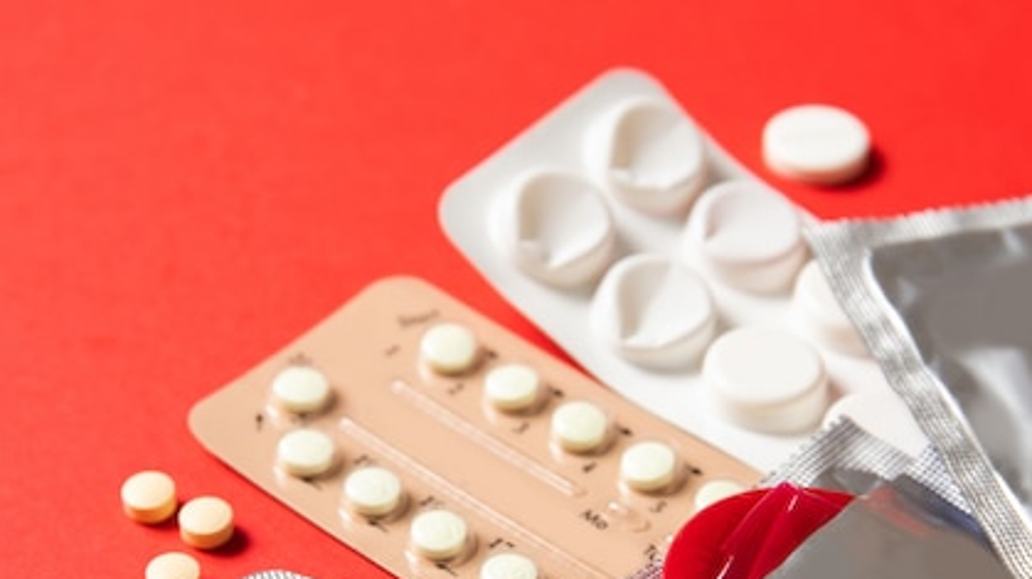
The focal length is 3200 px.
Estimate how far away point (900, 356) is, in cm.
31.6
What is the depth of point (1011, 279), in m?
0.321
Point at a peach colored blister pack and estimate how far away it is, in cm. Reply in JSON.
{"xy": [461, 452], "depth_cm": 33.1}
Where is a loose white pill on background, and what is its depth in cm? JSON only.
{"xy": [816, 144], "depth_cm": 37.1}
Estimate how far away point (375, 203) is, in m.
0.368
